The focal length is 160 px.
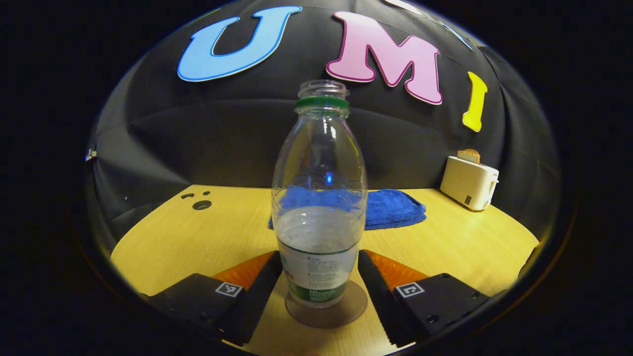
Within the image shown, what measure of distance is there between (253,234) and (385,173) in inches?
14.87

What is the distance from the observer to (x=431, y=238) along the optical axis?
232 mm

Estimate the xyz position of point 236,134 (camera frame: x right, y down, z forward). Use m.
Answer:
(-0.192, -0.127, 0.332)

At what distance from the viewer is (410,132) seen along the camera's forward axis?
359mm

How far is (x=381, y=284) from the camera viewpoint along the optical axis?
7.7 centimetres

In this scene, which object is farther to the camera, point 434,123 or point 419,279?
point 434,123

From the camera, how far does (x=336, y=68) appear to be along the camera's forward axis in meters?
0.249

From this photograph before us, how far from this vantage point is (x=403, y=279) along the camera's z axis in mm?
74

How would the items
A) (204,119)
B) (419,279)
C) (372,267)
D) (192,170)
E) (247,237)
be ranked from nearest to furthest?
(419,279)
(372,267)
(247,237)
(204,119)
(192,170)

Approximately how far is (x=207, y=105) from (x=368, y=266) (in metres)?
0.450

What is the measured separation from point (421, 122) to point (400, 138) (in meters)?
0.093

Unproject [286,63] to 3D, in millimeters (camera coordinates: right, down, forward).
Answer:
(-66, -290, 248)

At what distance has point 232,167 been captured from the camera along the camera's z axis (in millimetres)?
378

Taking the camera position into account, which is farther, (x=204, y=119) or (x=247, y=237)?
(x=204, y=119)

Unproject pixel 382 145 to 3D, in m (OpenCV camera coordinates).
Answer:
(0.171, -0.105, 0.375)

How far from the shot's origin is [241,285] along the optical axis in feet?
0.228

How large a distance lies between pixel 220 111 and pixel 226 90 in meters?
0.060

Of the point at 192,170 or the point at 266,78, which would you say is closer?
the point at 266,78

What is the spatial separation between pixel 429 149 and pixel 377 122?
221 mm

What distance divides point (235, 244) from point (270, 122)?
0.959 feet

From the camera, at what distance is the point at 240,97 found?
27.9cm

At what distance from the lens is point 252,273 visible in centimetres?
8.8

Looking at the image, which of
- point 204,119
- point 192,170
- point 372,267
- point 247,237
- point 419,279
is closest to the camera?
point 419,279
